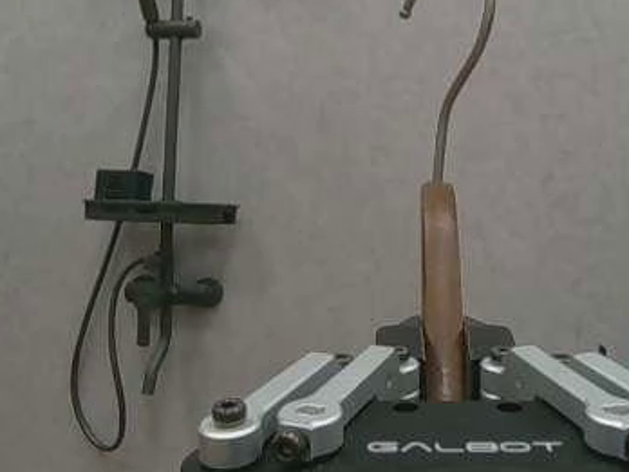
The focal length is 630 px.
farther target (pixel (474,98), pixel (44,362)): Pixel (44,362).
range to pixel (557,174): 114cm.
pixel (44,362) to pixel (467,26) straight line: 112cm.
